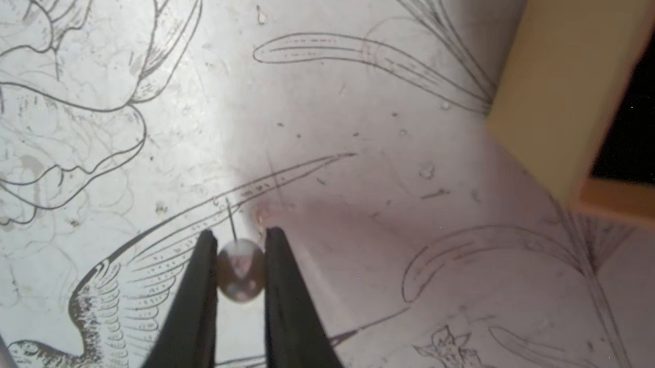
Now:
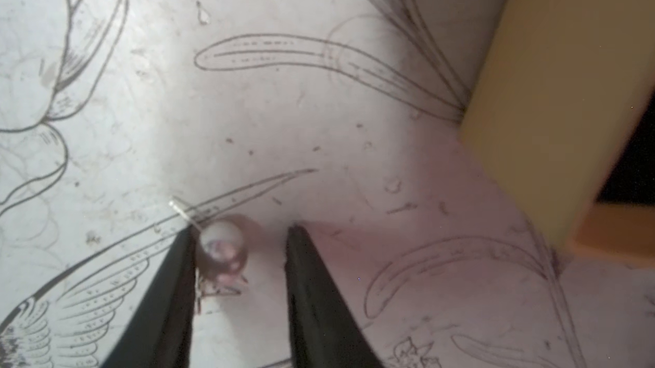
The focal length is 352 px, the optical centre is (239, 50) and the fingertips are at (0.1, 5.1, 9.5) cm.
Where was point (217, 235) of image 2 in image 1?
[267, 211]
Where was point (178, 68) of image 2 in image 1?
[239, 61]
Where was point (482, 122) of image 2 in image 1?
[505, 110]
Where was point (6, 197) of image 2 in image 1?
[94, 168]
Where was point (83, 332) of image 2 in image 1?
[147, 296]
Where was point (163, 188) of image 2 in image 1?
[223, 165]
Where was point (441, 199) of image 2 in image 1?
[473, 186]
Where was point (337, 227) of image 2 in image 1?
[375, 209]
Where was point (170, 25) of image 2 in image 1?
[234, 25]
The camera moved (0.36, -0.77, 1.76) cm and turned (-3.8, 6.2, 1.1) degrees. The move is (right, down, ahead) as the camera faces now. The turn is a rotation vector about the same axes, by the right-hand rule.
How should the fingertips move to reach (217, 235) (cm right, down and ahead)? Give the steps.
Same point in image 1: (267, 211)
Lens distortion: small
Without the rotation = (267, 211) rotated by (3.8, -6.2, -1.1) degrees = (231, 183)
Shift in y = 183 - 235 = -52 px
Pixels from centre = 183 - 50 = 133 px
Depth = (focal length · move down - pixels from centre · move ahead) / shift = (352 · (-0.77) - 133 · 1.76) / (-52) = (-271.04 - 234.08) / (-52) = -505.12 / (-52) = 9.7 cm
Right of the camera ≈ -0.6 cm
Down from the camera ≈ 4.8 cm
Offset = (right, down, depth) - fingertips = (-0.6, 4.8, 9.7) - (0.1, 5.1, 9.5) = (-0.7, -0.3, 0.2) cm
If I closed now, would that point be between the fingertips? yes
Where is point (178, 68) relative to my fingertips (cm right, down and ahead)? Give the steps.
Same point in image 1: (239, 61)
Lens distortion: small
Without the rotation = (239, 61) rotated by (3.8, -6.2, -1.1) degrees = (201, 38)
Shift in y = 38 - 68 = -30 px
Pixels from centre = 38 - 50 = -12 px
Depth = (focal length · move down - pixels from centre · move ahead) / shift = (352 · (-0.77) - (-12) · 1.76) / (-30) = (-271.04 - (-21.12)) / (-30) = -249.92 / (-30) = 8.3 cm
Right of the camera = (x - centre x) · depth / focal length = (178 - 239) · 8.3 / 352 = -1.4 cm
Down from the camera = (y - centre y) · depth / focal length = (68 - 50) · 8.3 / 352 = 0.4 cm
Offset = (right, down, depth) - fingertips = (-1.4, 0.4, 8.3) - (0.1, 5.1, 9.5) = (-1.5, -4.7, -1.2) cm
If I closed now, would that point be between the fingertips? no
